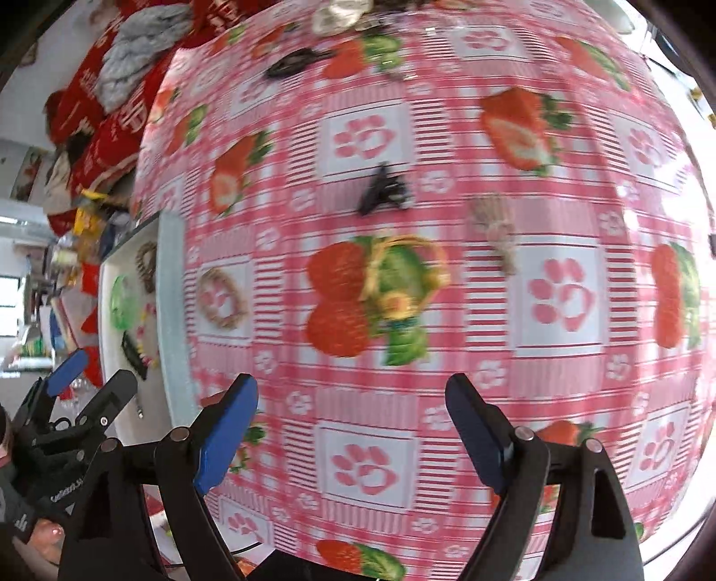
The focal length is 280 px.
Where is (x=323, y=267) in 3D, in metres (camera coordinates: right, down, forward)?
(-0.019, -0.025, 0.186)

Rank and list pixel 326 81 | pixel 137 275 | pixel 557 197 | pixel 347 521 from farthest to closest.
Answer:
pixel 137 275 → pixel 326 81 → pixel 347 521 → pixel 557 197

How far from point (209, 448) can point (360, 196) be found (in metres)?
0.170

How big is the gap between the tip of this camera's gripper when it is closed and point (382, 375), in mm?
44

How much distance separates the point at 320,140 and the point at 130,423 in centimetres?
44.8

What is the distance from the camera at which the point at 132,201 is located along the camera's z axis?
0.324m

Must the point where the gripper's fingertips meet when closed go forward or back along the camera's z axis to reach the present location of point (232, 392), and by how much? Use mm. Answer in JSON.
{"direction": "back", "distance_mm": 36}

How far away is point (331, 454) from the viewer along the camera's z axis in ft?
0.589

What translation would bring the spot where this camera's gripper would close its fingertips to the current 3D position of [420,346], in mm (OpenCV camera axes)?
(41, -11, 32)

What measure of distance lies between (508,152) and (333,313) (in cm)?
16.6

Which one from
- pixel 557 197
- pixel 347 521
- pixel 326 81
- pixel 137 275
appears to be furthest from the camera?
pixel 137 275

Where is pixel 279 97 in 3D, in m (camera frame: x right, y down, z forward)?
(-0.073, -0.211, 0.214)

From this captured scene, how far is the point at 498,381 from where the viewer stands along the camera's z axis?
5.64 inches

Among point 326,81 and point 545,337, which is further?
point 326,81

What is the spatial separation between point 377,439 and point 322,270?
0.120 m

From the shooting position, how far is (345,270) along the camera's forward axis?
181 millimetres

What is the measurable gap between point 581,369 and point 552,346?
0.029 m

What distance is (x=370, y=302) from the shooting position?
17.3cm

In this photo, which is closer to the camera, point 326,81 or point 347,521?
point 347,521

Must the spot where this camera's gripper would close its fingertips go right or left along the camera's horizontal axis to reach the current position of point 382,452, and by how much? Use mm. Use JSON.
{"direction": "right", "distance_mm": 20}

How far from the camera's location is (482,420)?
0.076 meters

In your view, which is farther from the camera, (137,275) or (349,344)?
(137,275)

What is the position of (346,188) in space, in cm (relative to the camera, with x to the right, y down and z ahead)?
(-0.3, -8.3, 18.3)

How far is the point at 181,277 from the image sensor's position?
9.26 inches

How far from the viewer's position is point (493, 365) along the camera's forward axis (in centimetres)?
14.5

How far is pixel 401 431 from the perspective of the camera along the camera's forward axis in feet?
0.533

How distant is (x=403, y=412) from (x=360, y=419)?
3.0 centimetres
